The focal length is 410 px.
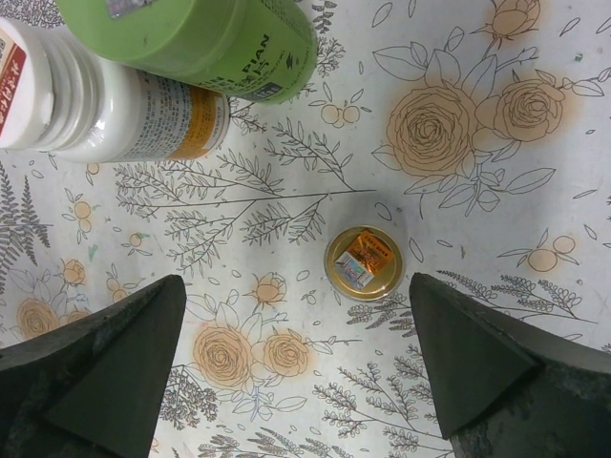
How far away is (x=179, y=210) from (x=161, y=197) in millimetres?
14

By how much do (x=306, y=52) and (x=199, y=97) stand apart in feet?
0.173

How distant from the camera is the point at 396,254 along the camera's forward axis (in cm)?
19.4

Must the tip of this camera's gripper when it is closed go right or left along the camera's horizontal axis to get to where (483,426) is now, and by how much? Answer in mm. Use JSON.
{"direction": "right", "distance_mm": 43}

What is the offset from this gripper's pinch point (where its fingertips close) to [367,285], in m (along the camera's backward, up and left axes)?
(-0.048, -0.007, -0.032)

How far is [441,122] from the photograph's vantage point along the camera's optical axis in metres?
0.190

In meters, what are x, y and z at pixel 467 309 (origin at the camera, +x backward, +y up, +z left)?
(-0.107, -0.021, -0.042)

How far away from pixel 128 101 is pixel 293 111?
87mm

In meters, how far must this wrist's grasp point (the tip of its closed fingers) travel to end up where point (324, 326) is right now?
0.083

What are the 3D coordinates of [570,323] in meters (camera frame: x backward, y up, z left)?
(-0.188, -0.043, -0.121)

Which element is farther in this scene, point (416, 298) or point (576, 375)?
point (416, 298)

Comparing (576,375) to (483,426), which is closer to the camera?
(576,375)

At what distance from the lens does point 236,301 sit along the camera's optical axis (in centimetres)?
23.8

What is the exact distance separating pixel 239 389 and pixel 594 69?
0.240 m

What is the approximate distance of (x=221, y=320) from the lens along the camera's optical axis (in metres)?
0.243

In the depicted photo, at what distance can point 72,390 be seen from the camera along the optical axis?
7.7cm

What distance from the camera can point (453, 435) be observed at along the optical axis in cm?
11.0

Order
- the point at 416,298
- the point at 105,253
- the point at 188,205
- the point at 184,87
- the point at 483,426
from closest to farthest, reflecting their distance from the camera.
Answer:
the point at 483,426, the point at 416,298, the point at 184,87, the point at 188,205, the point at 105,253

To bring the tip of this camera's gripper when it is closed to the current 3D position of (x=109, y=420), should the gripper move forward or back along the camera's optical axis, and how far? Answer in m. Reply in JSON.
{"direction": "back", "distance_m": 0.057}

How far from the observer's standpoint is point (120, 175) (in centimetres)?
24.6

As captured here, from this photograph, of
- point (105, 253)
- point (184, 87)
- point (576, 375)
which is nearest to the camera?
point (576, 375)

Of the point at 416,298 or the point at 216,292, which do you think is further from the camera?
the point at 216,292

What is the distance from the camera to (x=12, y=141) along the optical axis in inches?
4.92

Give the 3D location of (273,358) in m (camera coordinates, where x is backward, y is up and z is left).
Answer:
(-0.237, -0.075, 0.019)

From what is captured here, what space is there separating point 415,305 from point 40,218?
251mm

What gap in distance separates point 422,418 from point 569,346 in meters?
0.153

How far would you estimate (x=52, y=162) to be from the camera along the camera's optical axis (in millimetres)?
260
